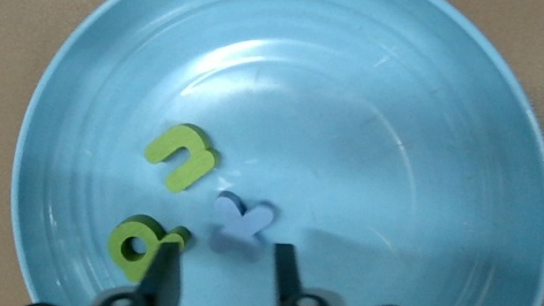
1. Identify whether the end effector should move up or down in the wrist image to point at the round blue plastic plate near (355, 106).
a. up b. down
a
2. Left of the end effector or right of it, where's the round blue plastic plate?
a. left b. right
b
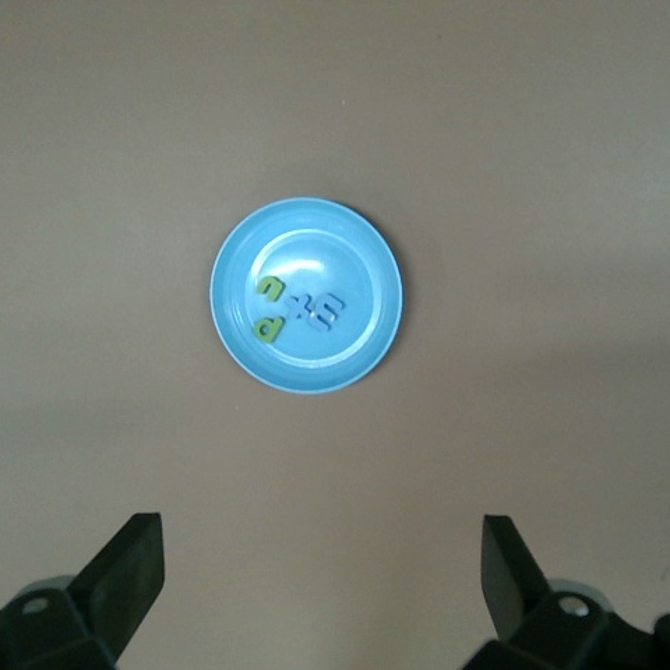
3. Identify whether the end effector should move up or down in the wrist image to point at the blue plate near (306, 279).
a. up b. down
a
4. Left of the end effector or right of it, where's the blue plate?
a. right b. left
b
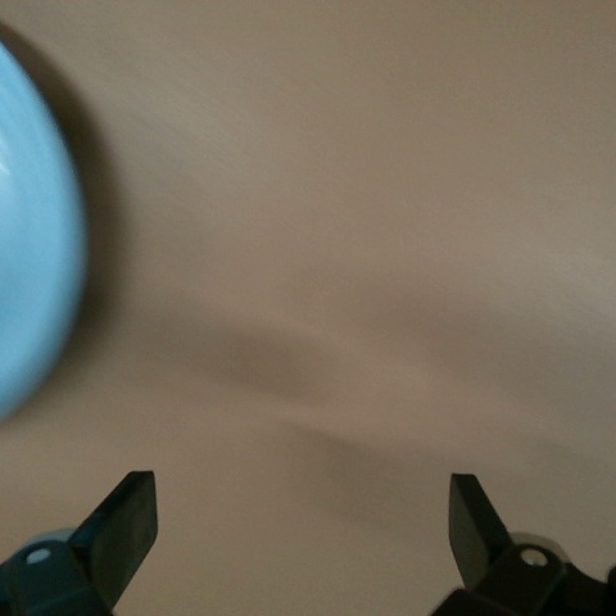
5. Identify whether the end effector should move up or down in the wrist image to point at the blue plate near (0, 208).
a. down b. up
b
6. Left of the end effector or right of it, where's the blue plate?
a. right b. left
b
